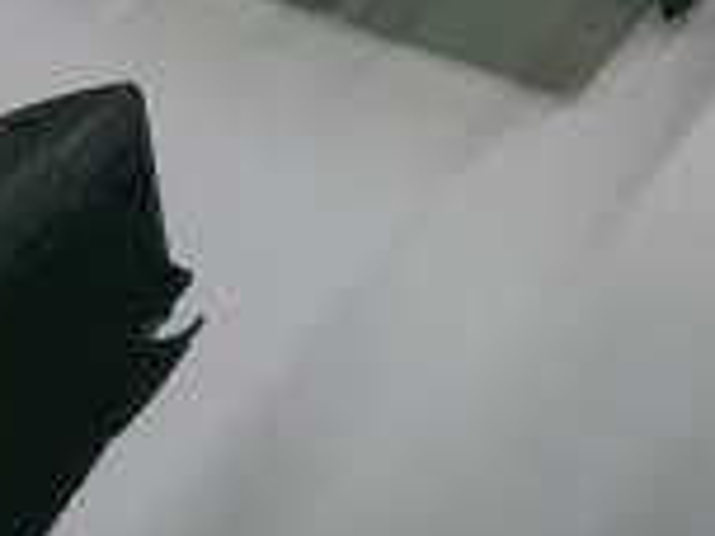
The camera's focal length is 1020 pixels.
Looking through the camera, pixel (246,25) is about 23.1 centimeters away.
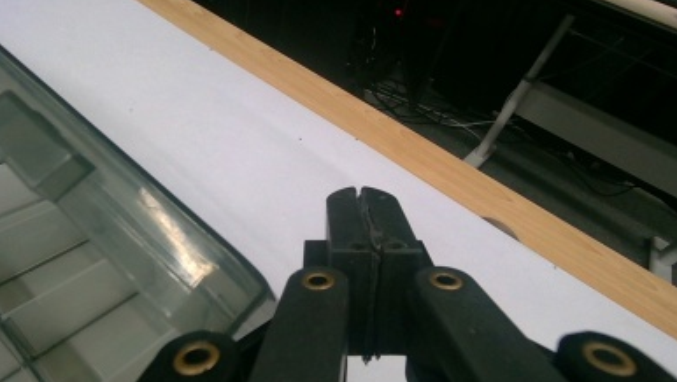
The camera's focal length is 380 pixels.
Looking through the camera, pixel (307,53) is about 155.2 centimeters away.
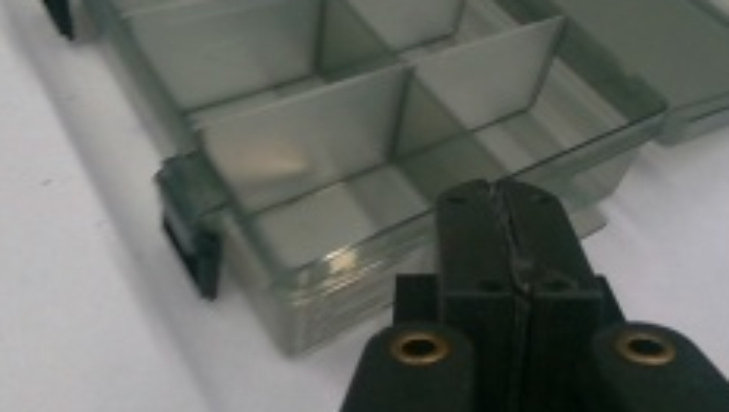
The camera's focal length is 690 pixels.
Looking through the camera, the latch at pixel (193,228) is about 16.4 centimeters away.
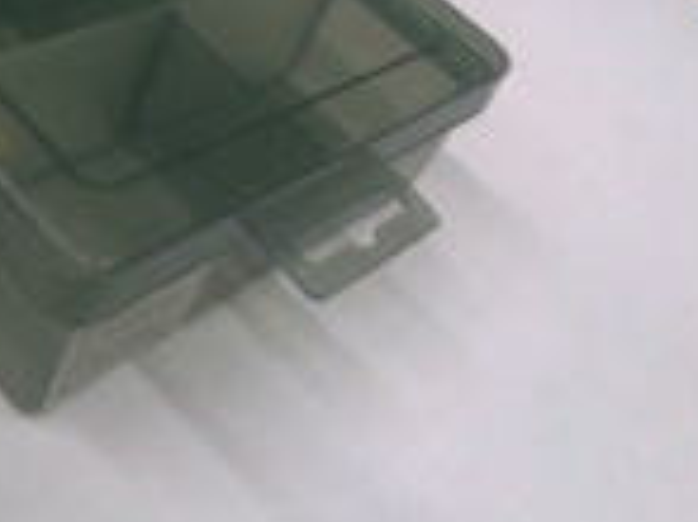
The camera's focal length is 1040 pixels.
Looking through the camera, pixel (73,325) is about 16.0 centimeters away.
